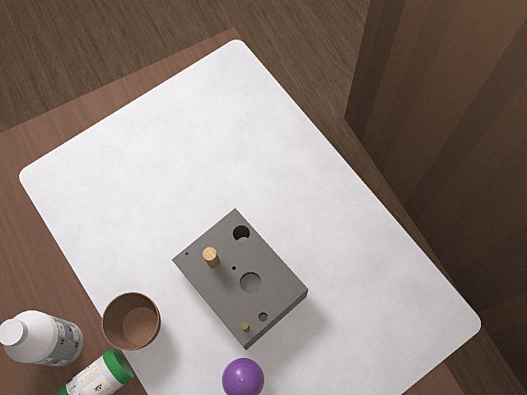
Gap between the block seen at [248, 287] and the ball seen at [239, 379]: 1.2 cm
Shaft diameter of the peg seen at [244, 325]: 0.9 cm
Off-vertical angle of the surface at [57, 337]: 1 deg
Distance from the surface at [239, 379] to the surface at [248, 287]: 12.2 cm
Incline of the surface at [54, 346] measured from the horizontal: 89 deg
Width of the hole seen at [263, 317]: 1.2 cm
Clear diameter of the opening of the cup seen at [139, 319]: 7.4 cm
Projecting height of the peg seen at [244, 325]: 3.6 cm
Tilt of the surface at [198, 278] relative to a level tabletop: 0 deg
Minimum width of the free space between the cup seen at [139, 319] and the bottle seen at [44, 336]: 4.8 cm
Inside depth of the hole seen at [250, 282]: 1.4 cm
